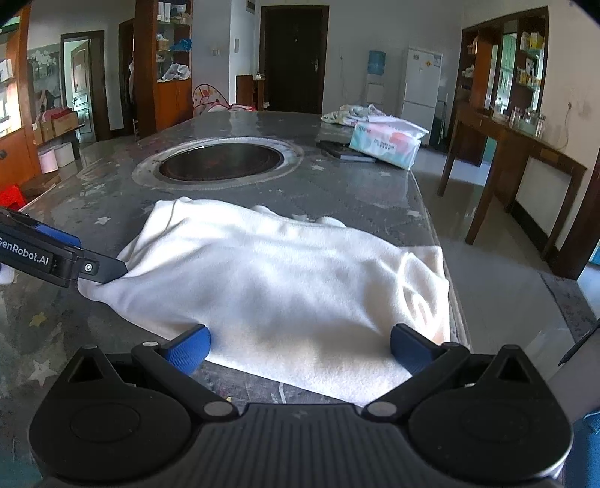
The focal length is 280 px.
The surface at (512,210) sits 6.5 feet from the camera.
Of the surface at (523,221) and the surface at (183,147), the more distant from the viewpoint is the surface at (523,221).
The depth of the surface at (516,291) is 4.0 feet.
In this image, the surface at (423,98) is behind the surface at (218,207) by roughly 9.3 feet.
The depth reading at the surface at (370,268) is 0.7 feet.
